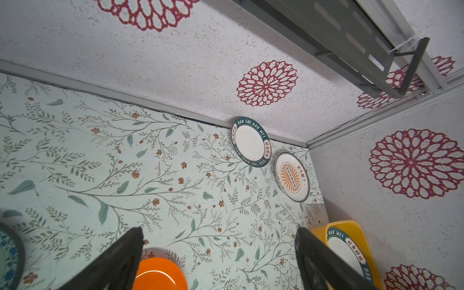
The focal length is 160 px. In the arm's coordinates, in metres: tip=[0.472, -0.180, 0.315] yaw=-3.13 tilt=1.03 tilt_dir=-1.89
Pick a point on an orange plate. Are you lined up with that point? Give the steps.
Orange plate: at (160, 275)
Going straight down, the gripper lands at: (145, 235)
Offset right in the picture: about 0.037 m
Offset up in the picture: about -0.065 m
Picture right, in the arm's axes = (cos(yaw), sin(yaw)) = (cos(-3.13), sin(-3.13)) = (-1.000, -0.012)
Picture up, in the arm's axes = (-sin(yaw), cos(yaw)) = (0.012, -1.000)
Move = offset right * picture right + offset up * picture up = 0.037 * (-1.000, -0.012) + (-0.065) * (0.012, -1.000) = (-0.038, 0.065) m
Target = tip + move = (0.472, -0.180) + (-0.038, 0.065) = (0.434, -0.115) m
Length of the move = sqrt((-0.038)^2 + 0.065^2) = 0.075 m
Lined up (within 0.02 m)? 0.075 >= 0.02, so no
